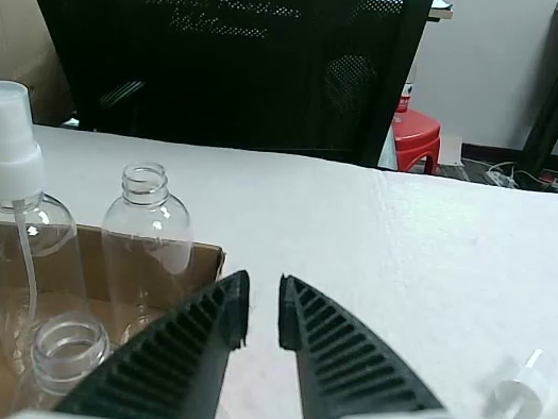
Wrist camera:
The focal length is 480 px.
Is it more than 200 mm from the camera to the spot at (173, 336)? (yes/no)
No.

Can you tell how far the black chair seen at (247, 52) is from the camera? Use a full sentence.
In this image, the depth of the black chair seen at (247, 52) is roughly 593 mm.

Could you estimate how much farther the spot at (410, 254) is from the camera than the spot at (476, 316)? Use a full sentence.
The depth gap between the spot at (476, 316) and the farther spot at (410, 254) is 55 mm.

Depth to the spot at (543, 408), please. Use a full sentence.
The z-distance from the camera to the spot at (543, 408) is 290 mm.

How far off is the spot at (410, 254) from the spot at (541, 169)? Use a full sentence.
The Euclidean distance from the spot at (541, 169) to the spot at (410, 254) measures 2253 mm.

In this picture, how far from the camera is the spot at (486, 230)? Use a full sentence.
The spot at (486, 230) has a depth from the camera of 462 mm.

Please give distance of the spot at (543, 408) from the black chair seen at (247, 52). Use a full sentence.
distance from the spot at (543, 408) to the black chair seen at (247, 52) is roughly 480 mm

Assess if the spot at (541, 169) is at a larger distance from the camera than the spot at (4, 227). (yes/no)
Yes.

